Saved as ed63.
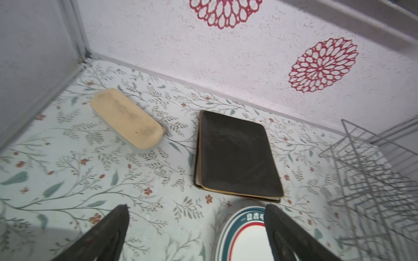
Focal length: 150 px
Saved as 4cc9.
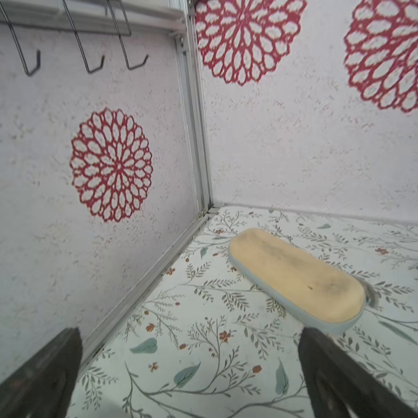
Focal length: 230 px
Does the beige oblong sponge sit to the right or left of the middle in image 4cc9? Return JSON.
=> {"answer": "right"}
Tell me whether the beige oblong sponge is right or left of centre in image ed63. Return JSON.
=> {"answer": "left"}
